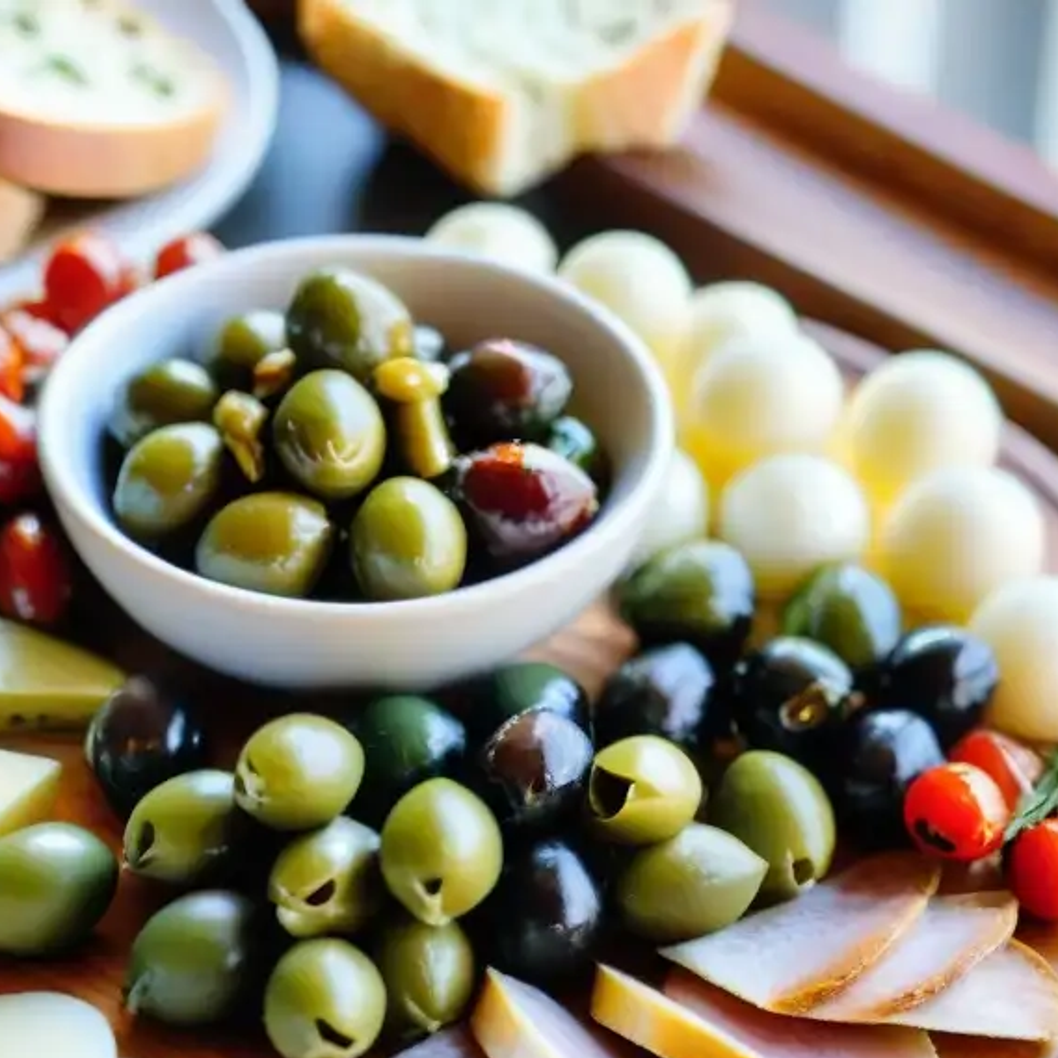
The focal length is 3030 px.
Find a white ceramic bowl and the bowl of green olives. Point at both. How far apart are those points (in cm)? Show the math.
White ceramic bowl: pixel (354, 625), depth ~ 55.5 cm
Bowl of green olives: pixel (354, 460), depth ~ 56.4 cm
Difference in the image plane ~ 3.1 cm
Depth difference = 56.4 - 55.5 = 0.9 cm
Total distance = sqrt(difference in the image plane**2 + depth difference**2) = sqrt(3.1**2 + 0.9**2) = 3.2 cm
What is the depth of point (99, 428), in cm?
60.0
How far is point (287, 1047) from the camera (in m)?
0.519
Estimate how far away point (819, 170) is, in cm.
75.7
